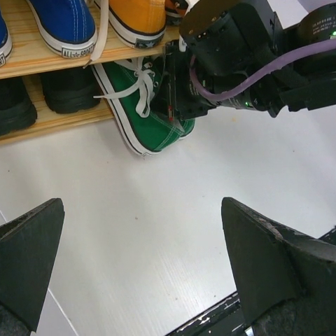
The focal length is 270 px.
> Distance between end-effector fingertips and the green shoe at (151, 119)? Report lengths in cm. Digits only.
28.1
